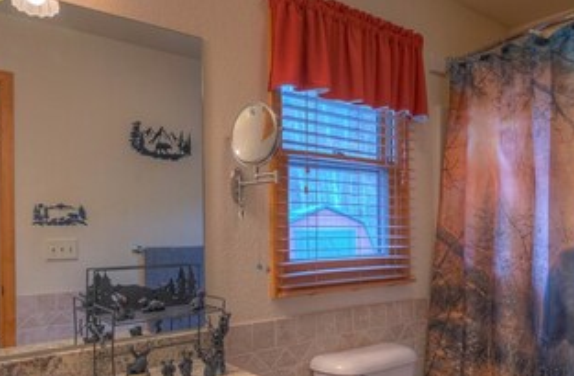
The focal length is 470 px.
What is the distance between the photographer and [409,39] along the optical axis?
6.93 ft

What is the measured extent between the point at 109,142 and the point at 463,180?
1.52 metres

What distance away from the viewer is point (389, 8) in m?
2.15

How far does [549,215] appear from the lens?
1.89 m

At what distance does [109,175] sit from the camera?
1377mm

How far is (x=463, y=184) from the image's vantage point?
7.10 feet

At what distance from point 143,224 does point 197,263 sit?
20 cm

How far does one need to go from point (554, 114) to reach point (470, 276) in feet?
2.34

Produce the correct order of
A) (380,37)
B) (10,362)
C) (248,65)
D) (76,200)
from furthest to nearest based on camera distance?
(380,37)
(248,65)
(76,200)
(10,362)

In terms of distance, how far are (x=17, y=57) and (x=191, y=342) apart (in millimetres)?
918

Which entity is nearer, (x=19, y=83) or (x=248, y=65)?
(x=19, y=83)

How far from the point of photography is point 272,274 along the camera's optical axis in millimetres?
1638

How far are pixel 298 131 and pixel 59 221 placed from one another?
90 centimetres

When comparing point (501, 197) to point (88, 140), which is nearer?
point (88, 140)

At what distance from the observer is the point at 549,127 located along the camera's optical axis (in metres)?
1.94

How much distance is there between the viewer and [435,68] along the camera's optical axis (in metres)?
2.31

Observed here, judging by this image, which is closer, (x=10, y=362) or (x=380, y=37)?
(x=10, y=362)

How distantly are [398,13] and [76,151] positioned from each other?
4.94 feet

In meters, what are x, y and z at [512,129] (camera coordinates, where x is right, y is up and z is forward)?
(0.93, 0.22, 2.04)

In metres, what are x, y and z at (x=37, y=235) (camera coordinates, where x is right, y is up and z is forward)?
(-0.68, -0.14, 1.24)

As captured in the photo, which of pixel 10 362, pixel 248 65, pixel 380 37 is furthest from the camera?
pixel 380 37

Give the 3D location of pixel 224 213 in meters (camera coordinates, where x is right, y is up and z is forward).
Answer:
(-0.21, -0.10, 1.55)

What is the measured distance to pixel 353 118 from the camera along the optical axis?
200 centimetres
